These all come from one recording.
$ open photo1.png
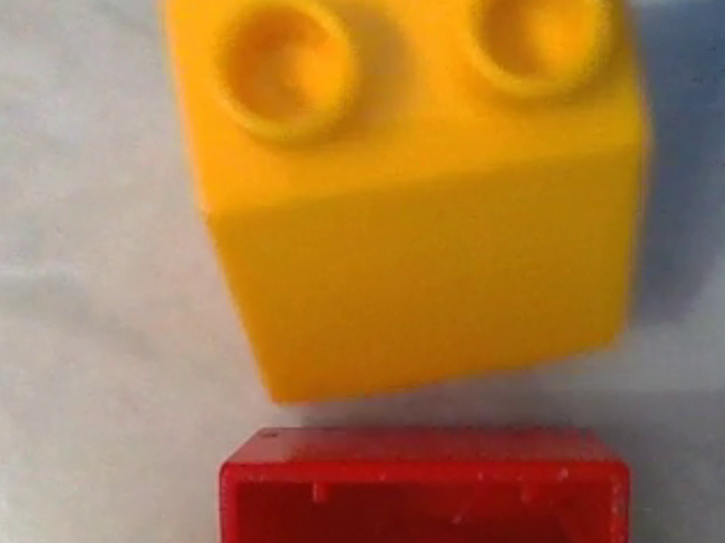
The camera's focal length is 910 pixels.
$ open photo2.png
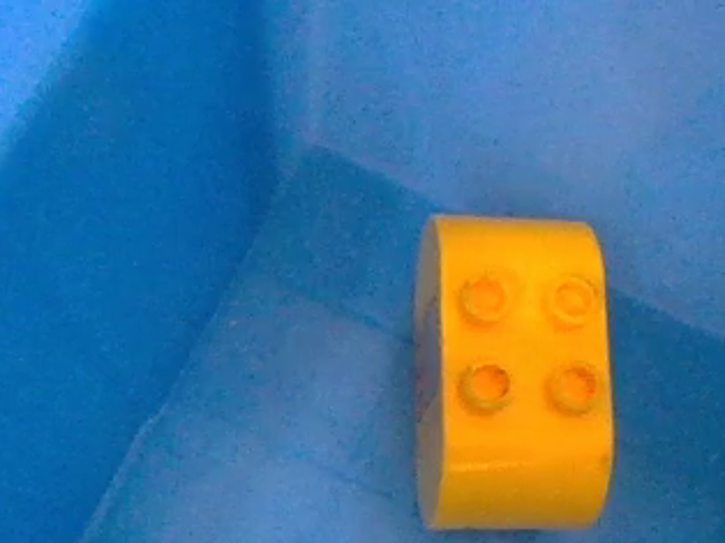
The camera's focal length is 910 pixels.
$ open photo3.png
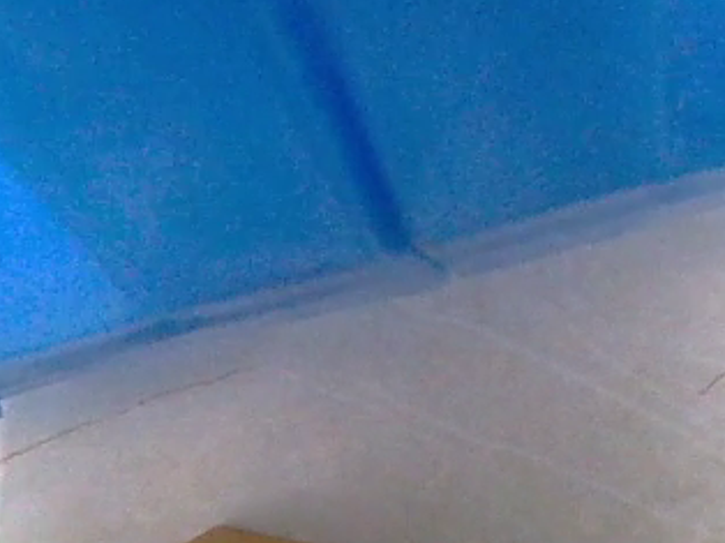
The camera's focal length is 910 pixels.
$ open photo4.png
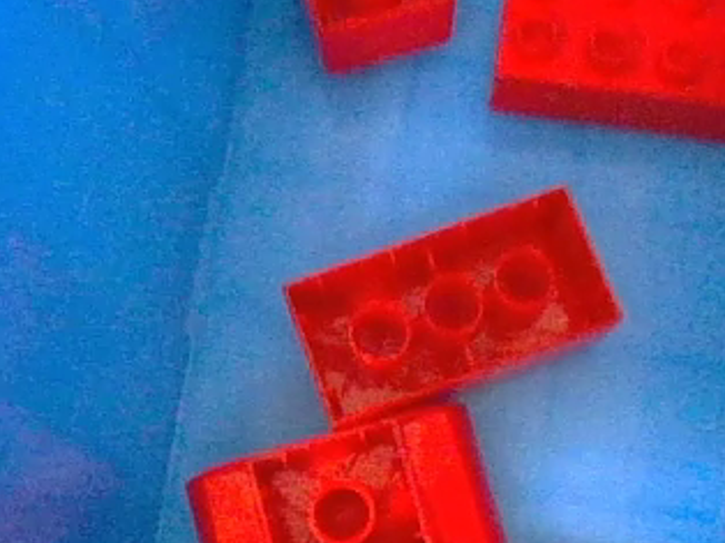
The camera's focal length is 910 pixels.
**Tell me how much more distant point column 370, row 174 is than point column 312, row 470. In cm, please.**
3.8

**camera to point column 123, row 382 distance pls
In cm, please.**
16.8

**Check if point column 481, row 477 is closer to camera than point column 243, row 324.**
Yes.

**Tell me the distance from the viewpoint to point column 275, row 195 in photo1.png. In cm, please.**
6.4

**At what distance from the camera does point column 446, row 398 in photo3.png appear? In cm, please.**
9.6

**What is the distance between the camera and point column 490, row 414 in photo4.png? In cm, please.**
20.1

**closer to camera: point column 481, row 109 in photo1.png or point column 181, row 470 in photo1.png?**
point column 481, row 109 in photo1.png

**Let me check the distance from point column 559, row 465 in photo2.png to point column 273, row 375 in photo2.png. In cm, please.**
6.8

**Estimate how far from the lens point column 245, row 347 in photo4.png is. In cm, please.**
20.8

